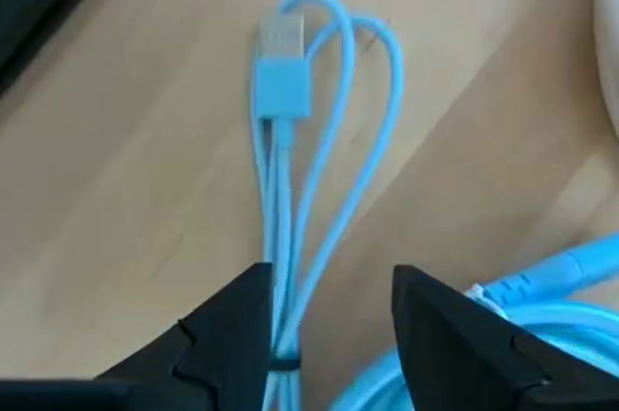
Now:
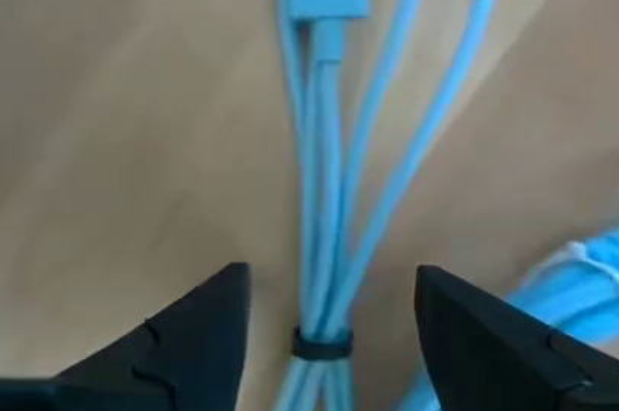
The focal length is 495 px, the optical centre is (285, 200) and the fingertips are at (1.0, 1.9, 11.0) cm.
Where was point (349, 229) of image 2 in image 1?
[298, 266]
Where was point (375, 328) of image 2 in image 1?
[315, 345]
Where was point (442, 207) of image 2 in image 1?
[371, 254]
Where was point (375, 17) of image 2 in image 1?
[316, 117]
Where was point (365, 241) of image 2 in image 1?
[310, 275]
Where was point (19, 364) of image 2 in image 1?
[45, 368]
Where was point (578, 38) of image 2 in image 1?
[479, 133]
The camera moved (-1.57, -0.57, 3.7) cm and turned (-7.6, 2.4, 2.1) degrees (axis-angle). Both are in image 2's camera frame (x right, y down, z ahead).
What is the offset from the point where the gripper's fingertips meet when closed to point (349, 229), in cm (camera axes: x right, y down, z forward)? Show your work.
Match in image 1: (298, 266)
Lens distortion: small
Corrected for the turn = (298, 266) rotated by (7.6, -2.4, -2.1) degrees = (278, 200)
Disparity in x = 278 − 349 = -71 px
Pixels from centre = 278 − 285 = -7 px
Depth = (focal length × move right − pixels from centre × move ahead) / disparity = (495 × (-1.57) − (-7) × 3.7) / (-71) = (-777.15 − (-25.9)) / (-71) = -751.25 / (-71) = 10.6 cm
Right of the camera = (x − centre x) × depth / focal length = (349 − 285) × 10.6 / 495 = 1.4 cm
Down from the camera = (y − centre y) × depth / focal length = (229 − 200) × 10.6 / 495 = 0.6 cm
Offset = (right, down, depth) − fingertips = (1.4, 0.6, 10.6) − (1.0, 1.9, 11.0) = (0.4, -1.3, -0.4) cm
Would closing now pinch that exact spot? maybe
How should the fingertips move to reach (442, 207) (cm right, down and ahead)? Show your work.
Match in image 1: (371, 254)
Lens distortion: small
Corrected for the turn = (371, 254) rotated by (7.6, -2.4, -2.1) degrees = (350, 185)
Disparity in x = 350 − 442 = -92 px
Pixels from centre = 350 − 285 = 65 px
Depth = (focal length × move right − pixels from centre × move ahead) / disparity = (495 × (-1.57) − 65 × 3.7) / (-92) = (-777.15 − 240.5) / (-92) = -1017.65 / (-92) = 11.1 cm
Right of the camera = (x − centre x) × depth / focal length = (442 − 285) × 11.1 / 495 = 3.5 cm
Down from the camera = (y − centre y) × depth / focal length = (207 − 200) × 11.1 / 495 = 0.2 cm
Offset = (right, down, depth) − fingertips = (3.5, 0.2, 11.1) − (1.0, 1.9, 11.0) = (2.5, -1.7, 0.1) cm
Would closing now pinch that exact spot? maybe
